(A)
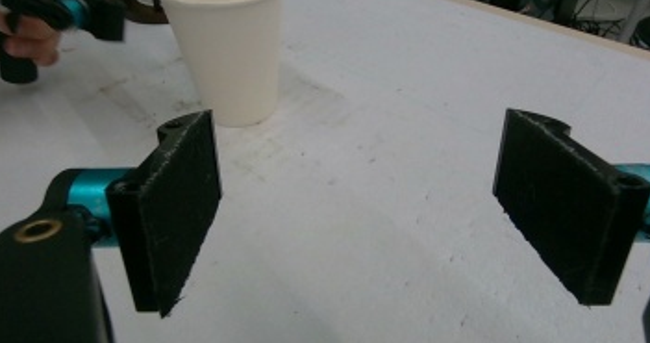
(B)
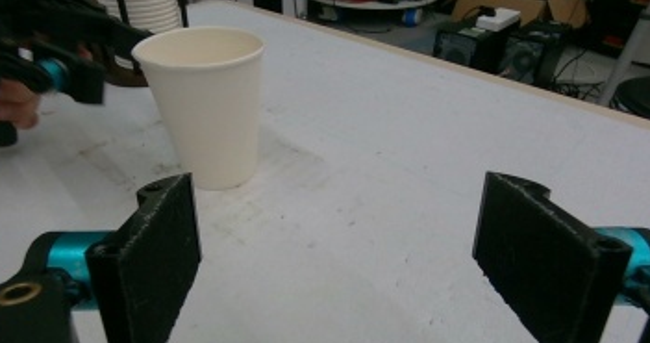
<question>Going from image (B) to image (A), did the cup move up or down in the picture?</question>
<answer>up</answer>
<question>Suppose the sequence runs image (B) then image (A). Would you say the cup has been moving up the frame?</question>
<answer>yes</answer>
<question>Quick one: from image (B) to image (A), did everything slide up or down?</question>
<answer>up</answer>
